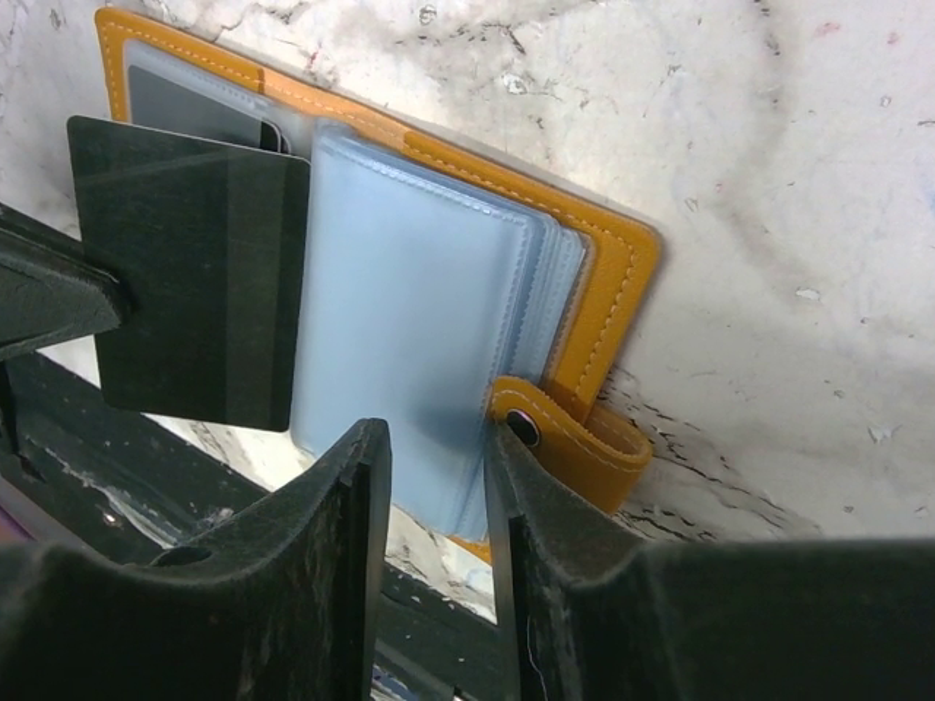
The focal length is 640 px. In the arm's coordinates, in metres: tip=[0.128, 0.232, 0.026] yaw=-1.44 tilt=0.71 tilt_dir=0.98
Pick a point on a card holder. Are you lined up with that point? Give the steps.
Card holder: at (589, 446)
Going straight down, the gripper lands at: (447, 426)
Gap right in the picture ≈ 0.035 m
Gap up in the picture ≈ 0.005 m, after correcting for the viewing angle (in raw pixels, the point is below the landing spot)
Picture right, in the arm's axes = (cos(yaw), sin(yaw)) = (cos(-1.44), sin(-1.44)) = (0.130, -0.991)
Picture up, in the arm's axes = (-sin(yaw), cos(yaw)) = (0.991, 0.130)
Move = gap right × picture right + gap up × picture up = 0.035 × (0.130, -0.991) + 0.005 × (0.991, 0.130) = (0.010, -0.034) m
New position = tip + move = (0.128, 0.232) + (0.010, -0.034) = (0.138, 0.198) m
Length of the move = √(0.010² + (-0.034)²) = 0.035 m
Lined up (within 0.02 m)? 0.035 ≥ 0.02, so no
